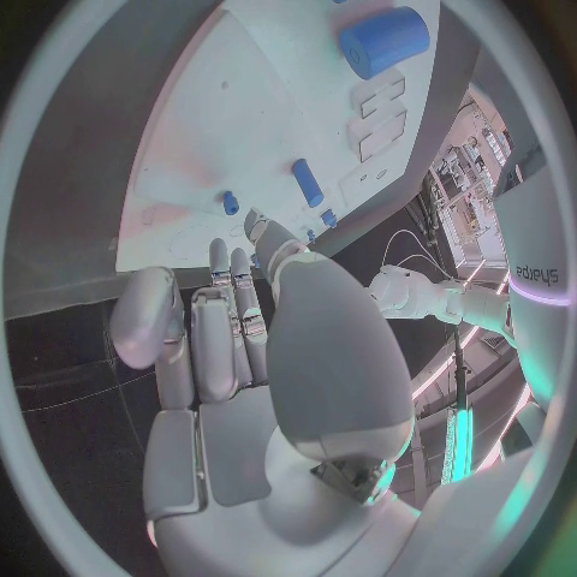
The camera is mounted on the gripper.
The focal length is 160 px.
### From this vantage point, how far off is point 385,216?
Roughly 59.7 cm from the viewpoint.

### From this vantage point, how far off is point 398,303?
Roughly 33.1 cm from the viewpoint.

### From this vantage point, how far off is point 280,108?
Roughly 9.8 cm from the viewpoint.

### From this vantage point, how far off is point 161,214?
Roughly 13.0 cm from the viewpoint.

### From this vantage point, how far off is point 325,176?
Roughly 19.7 cm from the viewpoint.

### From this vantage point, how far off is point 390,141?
Roughly 14.6 cm from the viewpoint.

